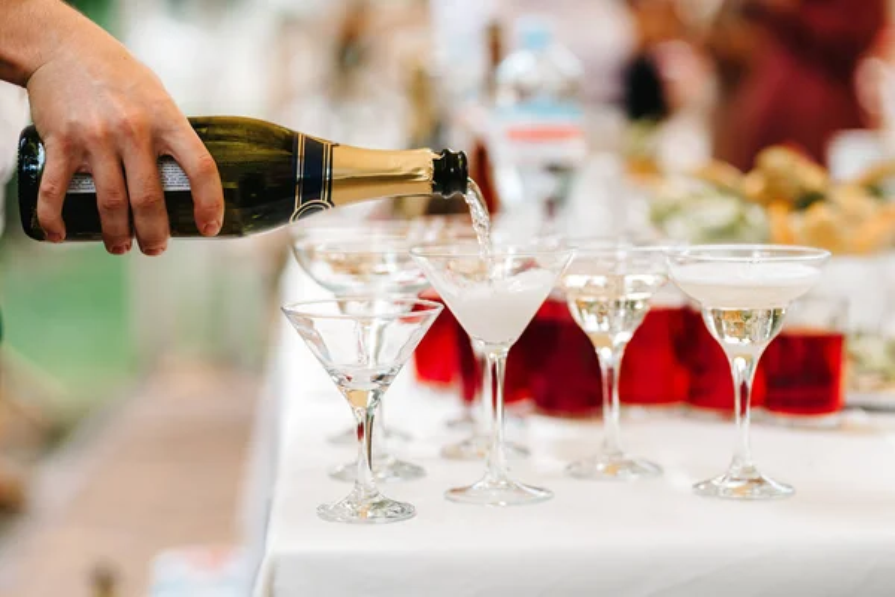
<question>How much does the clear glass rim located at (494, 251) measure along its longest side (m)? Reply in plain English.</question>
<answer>Roughly 0.11 m at its longest.</answer>
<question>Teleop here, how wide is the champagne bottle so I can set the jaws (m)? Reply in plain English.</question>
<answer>Maybe 0.08 m.</answer>
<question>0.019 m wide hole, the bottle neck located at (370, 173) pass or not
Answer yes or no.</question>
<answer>No</answer>
